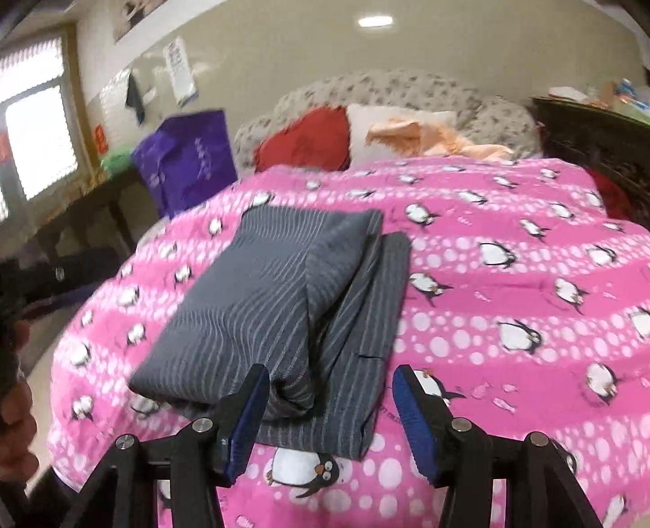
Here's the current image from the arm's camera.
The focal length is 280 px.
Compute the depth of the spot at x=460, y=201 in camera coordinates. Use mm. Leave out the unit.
401
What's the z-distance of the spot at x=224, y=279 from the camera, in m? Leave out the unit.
0.298
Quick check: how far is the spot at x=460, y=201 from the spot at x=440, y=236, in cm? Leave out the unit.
9.3
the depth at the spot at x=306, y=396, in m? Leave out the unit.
0.161
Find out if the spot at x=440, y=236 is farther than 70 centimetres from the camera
No
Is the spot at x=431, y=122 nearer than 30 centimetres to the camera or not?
No
